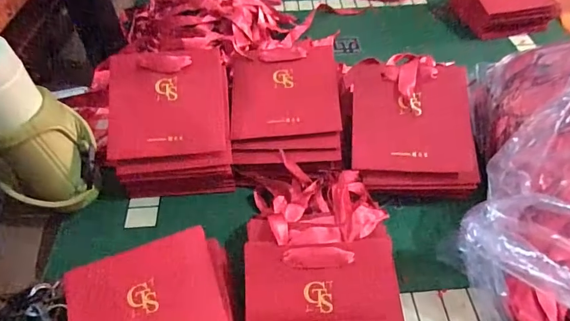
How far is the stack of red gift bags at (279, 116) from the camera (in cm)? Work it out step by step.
Opposite edges: (305, 40), (306, 171)
Real size ≈ 17.8 cm
Apparent size = √((306 - 305)² + (171 - 40)²) = 131 px
Focal length ≈ 400 px
Distance from the camera = focal length · real size / apparent size = 400 · 17.8 / 131 = 54.4 cm
